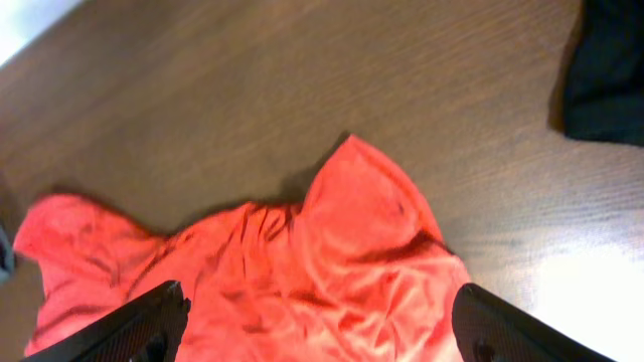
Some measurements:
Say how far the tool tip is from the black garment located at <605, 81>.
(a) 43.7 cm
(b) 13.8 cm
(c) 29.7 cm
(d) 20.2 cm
c
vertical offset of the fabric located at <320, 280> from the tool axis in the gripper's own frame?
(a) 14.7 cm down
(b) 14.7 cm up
a
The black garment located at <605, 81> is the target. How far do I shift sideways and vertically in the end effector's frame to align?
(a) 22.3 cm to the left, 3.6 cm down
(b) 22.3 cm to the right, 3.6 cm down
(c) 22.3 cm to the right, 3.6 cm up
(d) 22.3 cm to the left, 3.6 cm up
c
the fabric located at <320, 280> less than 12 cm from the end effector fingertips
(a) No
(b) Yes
a
